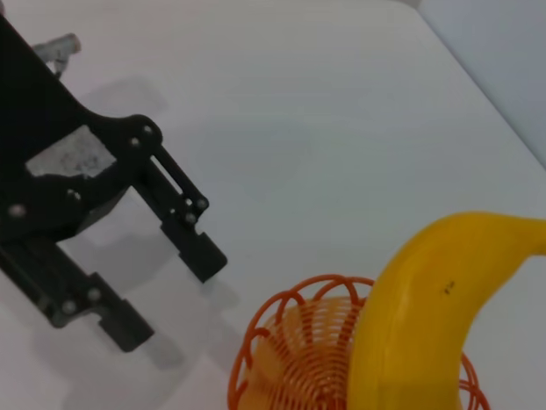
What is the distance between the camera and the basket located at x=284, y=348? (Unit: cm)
27.1
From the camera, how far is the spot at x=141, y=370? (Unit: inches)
10.8
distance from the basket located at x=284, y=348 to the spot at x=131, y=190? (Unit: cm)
15.1
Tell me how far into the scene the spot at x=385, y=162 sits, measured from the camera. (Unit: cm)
41.2
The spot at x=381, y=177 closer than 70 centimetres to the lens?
Yes
